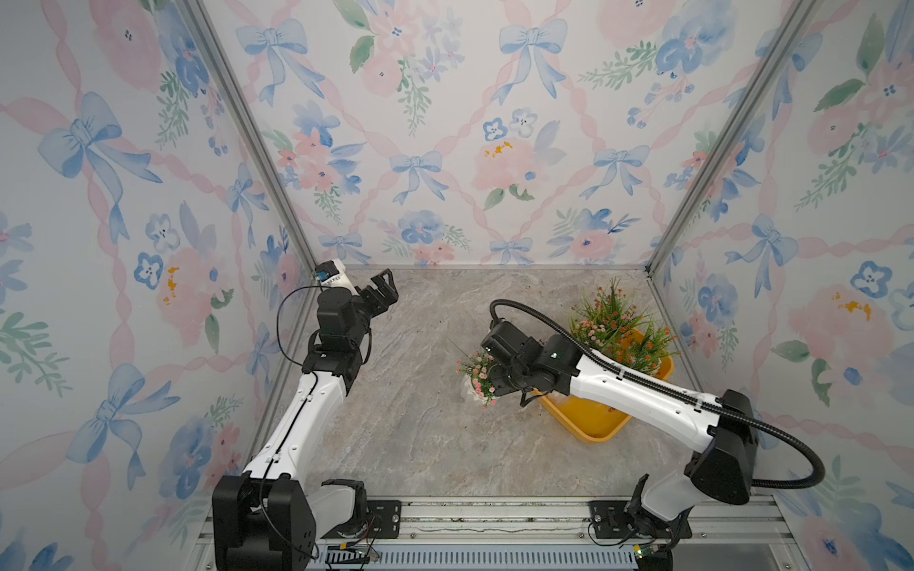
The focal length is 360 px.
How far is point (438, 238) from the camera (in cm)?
117.3
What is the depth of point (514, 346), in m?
0.58
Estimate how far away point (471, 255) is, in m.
1.23
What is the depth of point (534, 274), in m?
1.21
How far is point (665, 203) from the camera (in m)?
1.07
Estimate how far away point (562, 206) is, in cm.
108.2
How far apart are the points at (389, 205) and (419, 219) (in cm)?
9.8
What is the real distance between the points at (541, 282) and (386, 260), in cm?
53.9
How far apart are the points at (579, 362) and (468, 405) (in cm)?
46.3
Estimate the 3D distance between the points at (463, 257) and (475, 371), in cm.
62.0
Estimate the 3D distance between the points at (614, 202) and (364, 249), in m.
0.82
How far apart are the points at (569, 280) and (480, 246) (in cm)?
32.1
